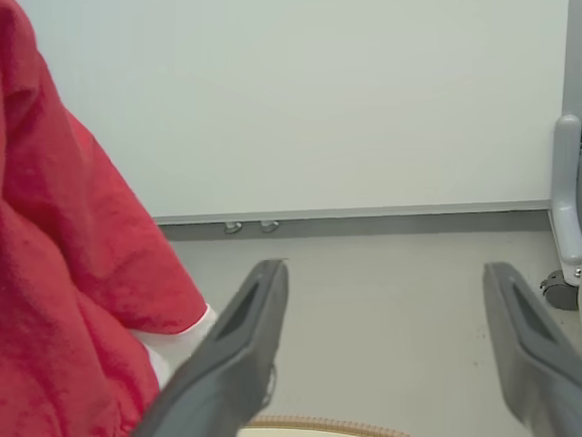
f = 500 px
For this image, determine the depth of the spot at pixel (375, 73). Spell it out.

Thirty-one inches.

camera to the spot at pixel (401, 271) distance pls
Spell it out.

Thirty-five inches.

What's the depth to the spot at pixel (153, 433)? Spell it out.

Three inches.

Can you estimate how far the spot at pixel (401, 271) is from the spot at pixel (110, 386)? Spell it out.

Twenty-eight inches.

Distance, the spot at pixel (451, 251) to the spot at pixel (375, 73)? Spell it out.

Fourteen inches.

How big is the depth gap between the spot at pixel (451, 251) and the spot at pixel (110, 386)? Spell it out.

Twenty-six inches.

